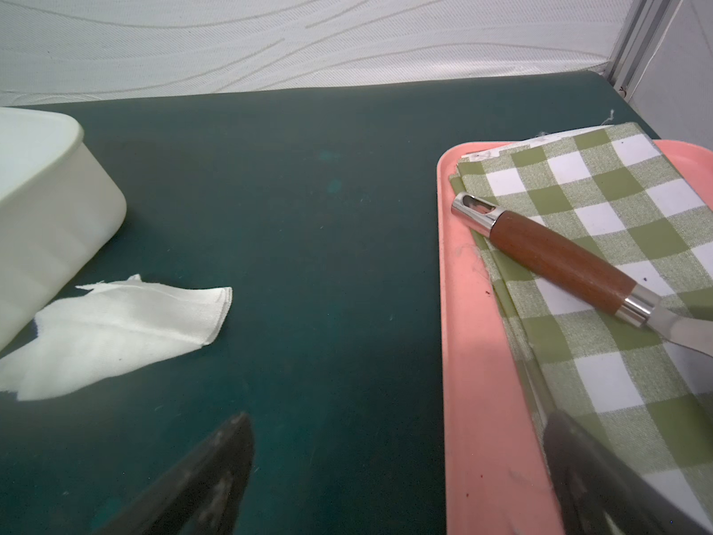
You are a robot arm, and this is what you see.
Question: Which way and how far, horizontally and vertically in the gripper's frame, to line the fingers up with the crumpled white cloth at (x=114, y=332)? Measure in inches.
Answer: The in-plane displacement from the gripper axis to the crumpled white cloth at (x=114, y=332) amounts to 6.2 inches to the left and 0.8 inches down.

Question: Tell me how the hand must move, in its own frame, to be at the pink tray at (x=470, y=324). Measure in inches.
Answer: The TCP reaches the pink tray at (x=470, y=324) after a tool-frame translation of 1.8 inches to the right, 0.9 inches down and 3.2 inches forward.

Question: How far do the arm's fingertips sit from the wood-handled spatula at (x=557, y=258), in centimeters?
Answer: The fingertips are 13.8 centimeters from the wood-handled spatula at (x=557, y=258).

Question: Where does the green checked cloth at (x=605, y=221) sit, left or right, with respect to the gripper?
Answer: Right, no doubt.

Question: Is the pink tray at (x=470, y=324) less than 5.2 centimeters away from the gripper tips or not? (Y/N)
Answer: N

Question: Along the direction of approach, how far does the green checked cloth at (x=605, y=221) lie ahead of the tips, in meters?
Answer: 0.142 meters along the approach axis.

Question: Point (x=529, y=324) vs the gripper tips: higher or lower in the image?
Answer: Point (x=529, y=324) is higher in the image.

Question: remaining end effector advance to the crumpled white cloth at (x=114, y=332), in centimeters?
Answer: Looks like 7.1 centimeters.

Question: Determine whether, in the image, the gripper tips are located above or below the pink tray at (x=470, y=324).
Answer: The gripper tips appear below the pink tray at (x=470, y=324) in the image.

